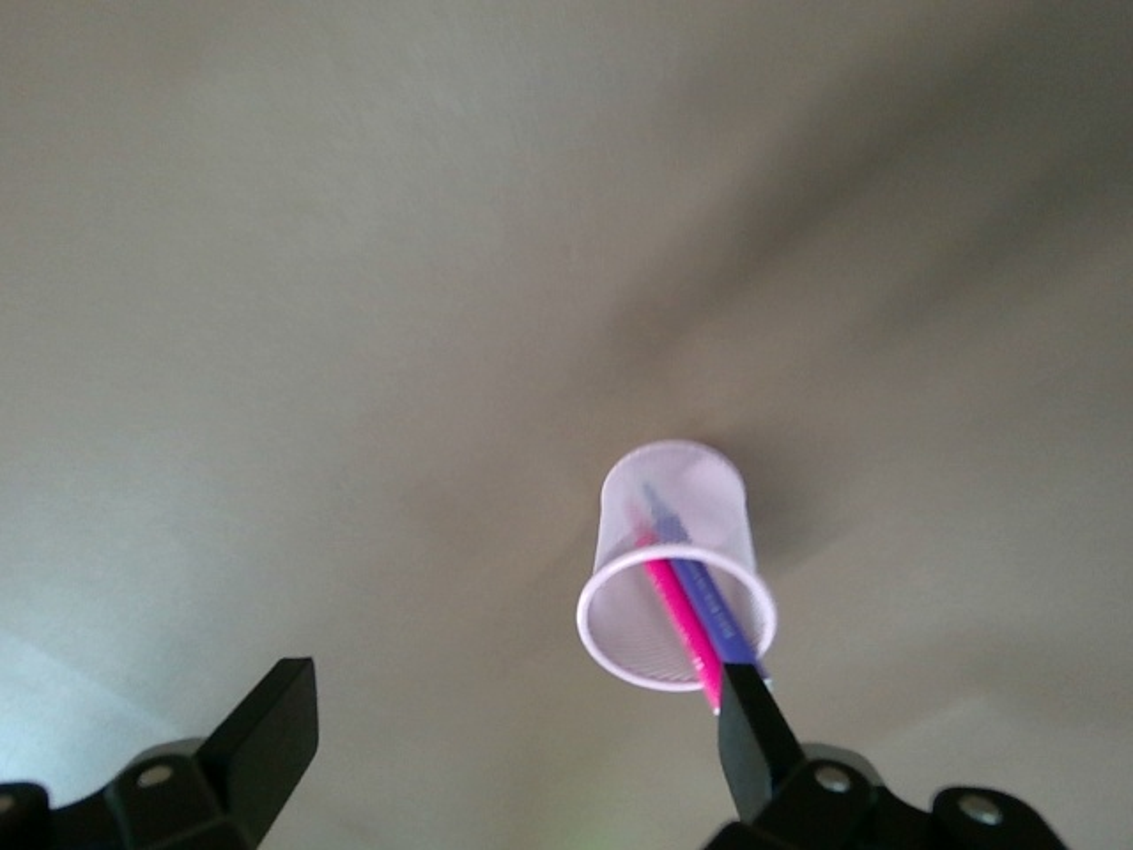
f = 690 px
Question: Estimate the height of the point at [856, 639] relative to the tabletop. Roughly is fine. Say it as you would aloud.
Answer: zero centimetres

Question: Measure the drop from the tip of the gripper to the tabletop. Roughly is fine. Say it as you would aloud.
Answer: twenty-one centimetres

